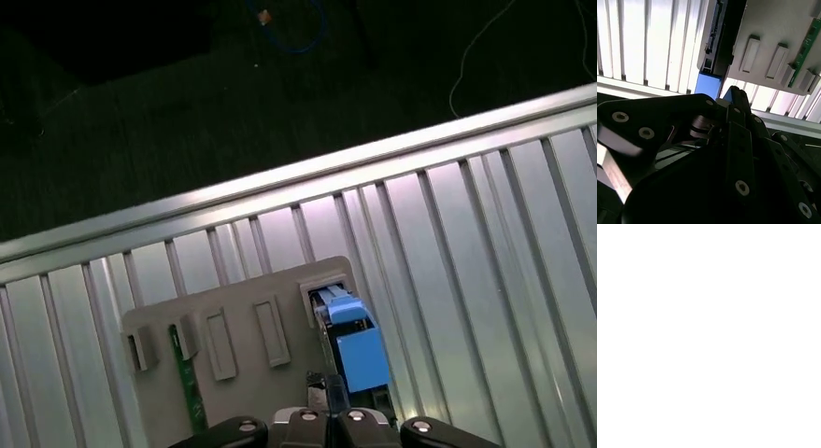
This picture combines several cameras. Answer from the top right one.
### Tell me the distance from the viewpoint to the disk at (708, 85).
Approx. 0.166 metres

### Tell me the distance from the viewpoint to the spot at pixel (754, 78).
Approx. 0.314 metres

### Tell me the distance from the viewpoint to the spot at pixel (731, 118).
Approx. 0.107 metres

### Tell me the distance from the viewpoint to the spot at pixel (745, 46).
Approx. 0.283 metres

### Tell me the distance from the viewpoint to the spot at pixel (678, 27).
Approx. 0.288 metres

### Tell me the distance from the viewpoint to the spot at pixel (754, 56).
Approx. 0.286 metres

